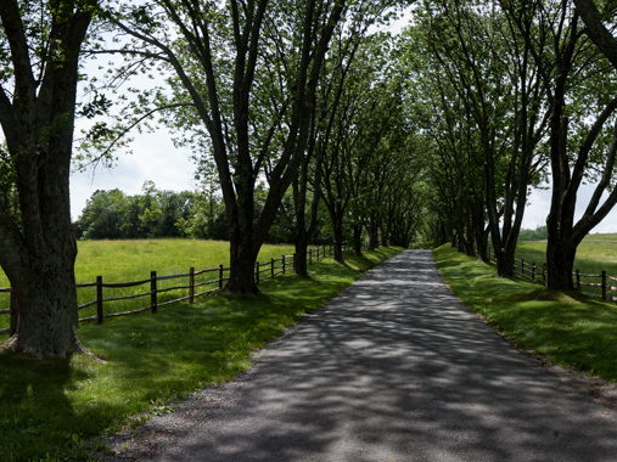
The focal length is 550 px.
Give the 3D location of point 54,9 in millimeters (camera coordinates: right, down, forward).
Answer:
(-3595, -3195, 8487)

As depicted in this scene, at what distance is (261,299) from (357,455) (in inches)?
502

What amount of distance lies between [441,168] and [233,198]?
30976 mm

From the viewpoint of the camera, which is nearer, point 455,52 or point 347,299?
point 347,299

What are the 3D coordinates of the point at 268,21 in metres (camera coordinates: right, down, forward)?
(-1.51, -8.39, 22.41)

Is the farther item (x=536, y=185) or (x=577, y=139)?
(x=536, y=185)

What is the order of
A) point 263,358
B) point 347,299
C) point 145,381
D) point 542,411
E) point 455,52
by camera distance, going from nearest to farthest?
point 542,411 < point 145,381 < point 263,358 < point 347,299 < point 455,52

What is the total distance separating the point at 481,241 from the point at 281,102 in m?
18.2

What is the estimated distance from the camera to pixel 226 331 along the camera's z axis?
41.8ft

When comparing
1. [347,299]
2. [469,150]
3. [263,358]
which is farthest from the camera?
[469,150]

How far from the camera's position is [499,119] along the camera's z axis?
2300 cm

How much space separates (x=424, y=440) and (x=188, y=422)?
2.80 meters

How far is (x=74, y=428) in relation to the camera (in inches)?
250

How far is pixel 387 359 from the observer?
938 centimetres

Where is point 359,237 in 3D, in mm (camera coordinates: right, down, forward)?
(4375, 554, 45547)

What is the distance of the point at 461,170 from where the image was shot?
112 feet

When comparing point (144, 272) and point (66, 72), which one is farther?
point (144, 272)

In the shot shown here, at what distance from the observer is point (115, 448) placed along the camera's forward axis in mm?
5932

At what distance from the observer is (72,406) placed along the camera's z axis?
6959mm

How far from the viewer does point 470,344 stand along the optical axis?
10.8 m

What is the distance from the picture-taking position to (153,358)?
976 cm

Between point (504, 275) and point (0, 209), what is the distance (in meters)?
21.7

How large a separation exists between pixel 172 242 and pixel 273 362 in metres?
45.5
